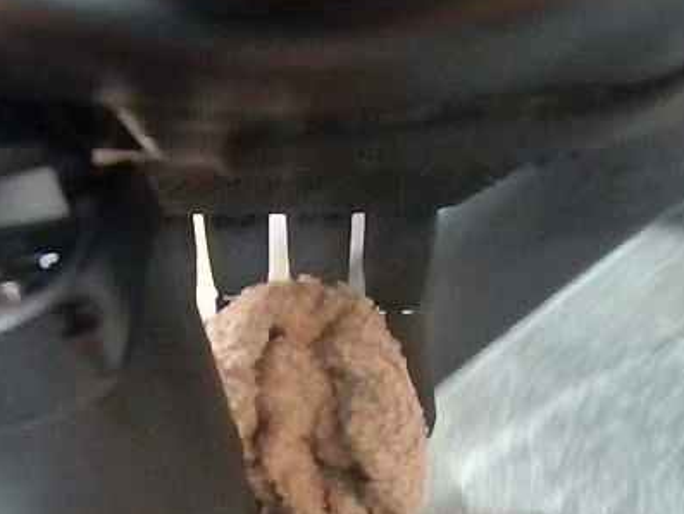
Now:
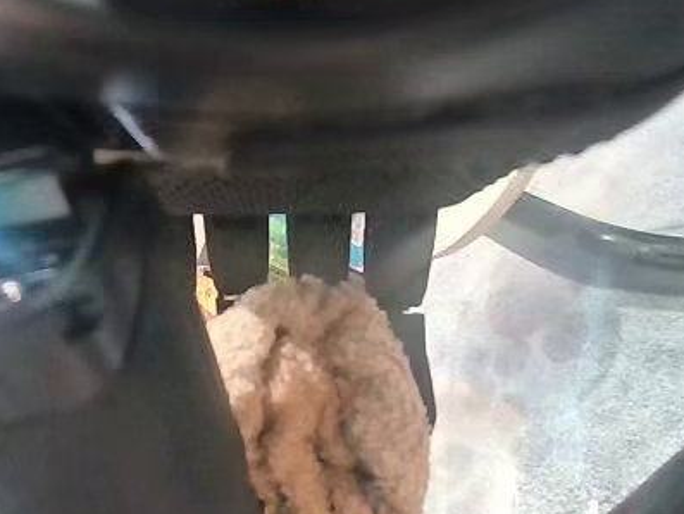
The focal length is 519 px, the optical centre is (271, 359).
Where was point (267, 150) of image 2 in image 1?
on the gripper
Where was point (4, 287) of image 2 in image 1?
moved
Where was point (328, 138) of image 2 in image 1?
on the gripper
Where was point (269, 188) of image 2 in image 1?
on the gripper
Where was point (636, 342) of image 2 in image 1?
hidden
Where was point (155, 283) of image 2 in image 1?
on the gripper
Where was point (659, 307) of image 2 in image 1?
hidden
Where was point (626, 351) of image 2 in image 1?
hidden
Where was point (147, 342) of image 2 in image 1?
on the gripper
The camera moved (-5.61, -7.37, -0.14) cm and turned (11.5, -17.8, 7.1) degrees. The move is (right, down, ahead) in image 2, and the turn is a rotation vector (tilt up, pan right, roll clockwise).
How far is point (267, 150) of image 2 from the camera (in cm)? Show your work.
Match in image 1: it moves with the camera, so can't triangulate
Depth by eye ≈ 5.7 cm
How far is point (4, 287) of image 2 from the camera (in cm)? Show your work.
Match in image 1: it moved, so can't triangulate
Depth by eye ≈ 5.1 cm
